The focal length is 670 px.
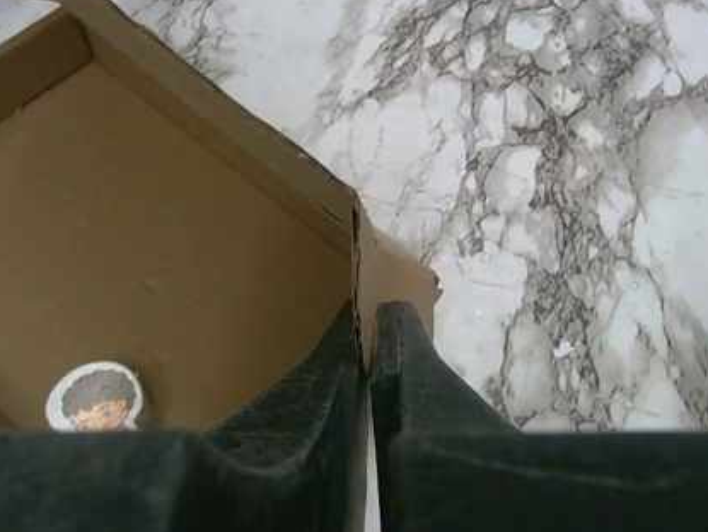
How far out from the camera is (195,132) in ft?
1.003

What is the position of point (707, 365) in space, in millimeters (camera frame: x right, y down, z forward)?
(147, 42, 270)

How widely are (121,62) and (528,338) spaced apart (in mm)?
219

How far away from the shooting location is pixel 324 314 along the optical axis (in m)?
0.278

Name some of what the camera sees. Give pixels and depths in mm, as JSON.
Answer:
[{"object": "small round sticker", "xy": [99, 398], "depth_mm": 244}]

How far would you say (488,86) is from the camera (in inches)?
12.87

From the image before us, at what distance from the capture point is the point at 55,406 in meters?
0.238

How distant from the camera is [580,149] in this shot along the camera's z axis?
31.3 centimetres

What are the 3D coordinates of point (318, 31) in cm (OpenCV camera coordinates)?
(-1.8, -11.9, 33.7)

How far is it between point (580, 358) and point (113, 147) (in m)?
0.222

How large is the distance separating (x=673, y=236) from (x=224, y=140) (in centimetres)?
20.6

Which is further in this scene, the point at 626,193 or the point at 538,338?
the point at 626,193

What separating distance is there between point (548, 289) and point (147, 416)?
166 millimetres

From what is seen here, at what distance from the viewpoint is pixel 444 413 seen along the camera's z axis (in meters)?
0.085

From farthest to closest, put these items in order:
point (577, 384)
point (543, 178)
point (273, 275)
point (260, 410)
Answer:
point (543, 178), point (273, 275), point (577, 384), point (260, 410)

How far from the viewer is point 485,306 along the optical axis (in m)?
0.278

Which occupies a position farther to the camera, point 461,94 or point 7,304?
point 461,94

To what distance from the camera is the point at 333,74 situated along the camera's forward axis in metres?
0.326
